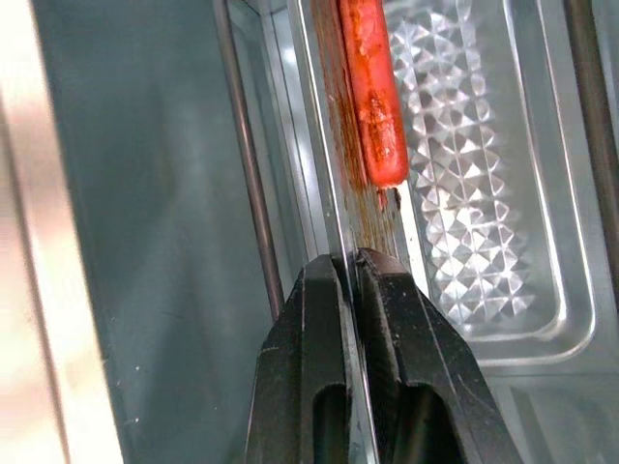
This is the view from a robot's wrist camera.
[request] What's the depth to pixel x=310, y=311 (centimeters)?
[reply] I'd say 7.0 centimeters.
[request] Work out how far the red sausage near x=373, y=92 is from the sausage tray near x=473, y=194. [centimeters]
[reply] It's about 15.7 centimeters.
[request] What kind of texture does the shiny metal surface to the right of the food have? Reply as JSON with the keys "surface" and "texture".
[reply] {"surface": "shiny metal", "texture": "raised pyramid-like bumps"}
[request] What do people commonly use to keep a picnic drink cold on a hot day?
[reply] A cooler with ice packs
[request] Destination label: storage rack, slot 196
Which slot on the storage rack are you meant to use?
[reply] I am meant to use slot 196.
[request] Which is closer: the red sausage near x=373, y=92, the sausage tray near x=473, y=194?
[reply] The red sausage is closer to the camera.
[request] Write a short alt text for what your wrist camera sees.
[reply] Gripper holding a metal piece beside a sausage
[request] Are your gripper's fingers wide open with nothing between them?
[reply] No, my fingers are closed on a thin metal edge.
